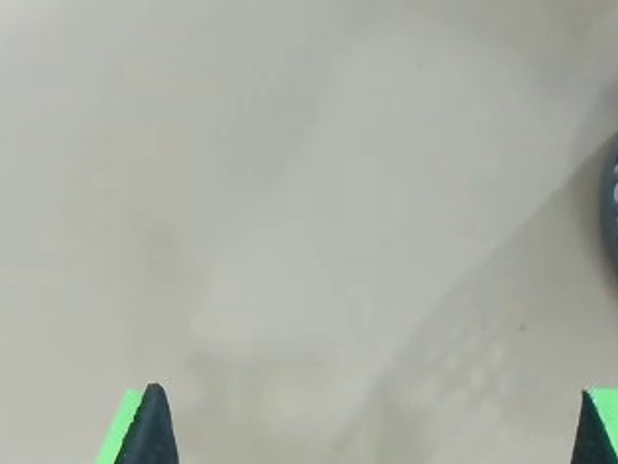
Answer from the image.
Q: Estimate how far from the lens point x=321, y=24 is. Answer in centimetres. Format: JSON
A: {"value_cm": 48.4}
Q: Let me know whether point x=400, y=150 is farther from the camera than 94 centimetres. Format: JSON
A: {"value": false}
Q: In this picture, how far from the camera is point x=532, y=376 in centimetres? Format: JSON
A: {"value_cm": 44.9}
Q: For this image, is point x=363, y=115 less than 30 centimetres away from the camera? Format: JSON
A: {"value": false}
Q: Estimate depth: point x=189, y=309. Answer in centimetres. Format: JSON
A: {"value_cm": 43.8}
